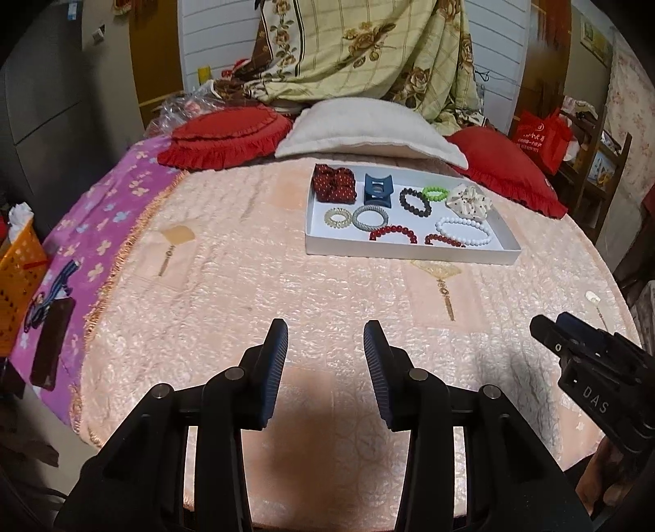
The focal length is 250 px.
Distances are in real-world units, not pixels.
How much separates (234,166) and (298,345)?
42.3 centimetres

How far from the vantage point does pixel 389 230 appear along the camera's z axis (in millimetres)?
357

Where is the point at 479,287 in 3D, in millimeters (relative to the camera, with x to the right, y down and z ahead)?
(214, 27, 298)

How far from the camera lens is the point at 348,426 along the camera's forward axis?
0.191 meters

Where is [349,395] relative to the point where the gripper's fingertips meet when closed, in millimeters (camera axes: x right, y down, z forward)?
(24, 82, 81)

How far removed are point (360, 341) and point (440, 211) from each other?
29.2 centimetres

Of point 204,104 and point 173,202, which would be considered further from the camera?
point 204,104

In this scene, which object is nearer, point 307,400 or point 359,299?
point 307,400

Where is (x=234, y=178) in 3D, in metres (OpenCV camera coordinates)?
(-0.180, -0.180, 0.464)

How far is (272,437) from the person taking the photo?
0.181m

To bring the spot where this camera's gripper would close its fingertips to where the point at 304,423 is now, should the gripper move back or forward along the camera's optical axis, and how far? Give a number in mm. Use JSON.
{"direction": "forward", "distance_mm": 61}

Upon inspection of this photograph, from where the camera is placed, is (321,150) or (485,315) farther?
(321,150)

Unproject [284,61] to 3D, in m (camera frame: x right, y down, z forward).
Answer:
(-0.167, -0.876, 0.794)

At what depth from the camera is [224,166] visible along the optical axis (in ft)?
1.594

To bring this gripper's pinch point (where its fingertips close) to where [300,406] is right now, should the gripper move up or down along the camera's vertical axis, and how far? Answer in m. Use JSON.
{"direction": "down", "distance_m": 0.090}

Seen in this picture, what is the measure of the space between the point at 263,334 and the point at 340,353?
0.082 meters

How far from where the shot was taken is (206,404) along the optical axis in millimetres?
61

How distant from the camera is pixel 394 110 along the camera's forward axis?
1.640ft

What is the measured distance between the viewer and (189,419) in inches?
2.48

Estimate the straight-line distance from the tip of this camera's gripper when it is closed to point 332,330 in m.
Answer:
0.131

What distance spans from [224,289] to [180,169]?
423 millimetres

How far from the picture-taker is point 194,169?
49.6cm

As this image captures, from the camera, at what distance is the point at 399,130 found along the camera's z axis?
1.532ft

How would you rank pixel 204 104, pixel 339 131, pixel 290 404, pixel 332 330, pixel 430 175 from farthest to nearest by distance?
pixel 204 104
pixel 339 131
pixel 430 175
pixel 332 330
pixel 290 404

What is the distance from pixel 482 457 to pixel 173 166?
2.359ft

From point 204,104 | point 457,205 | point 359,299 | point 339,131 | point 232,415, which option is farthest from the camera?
point 204,104

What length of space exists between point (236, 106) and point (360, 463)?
1042mm
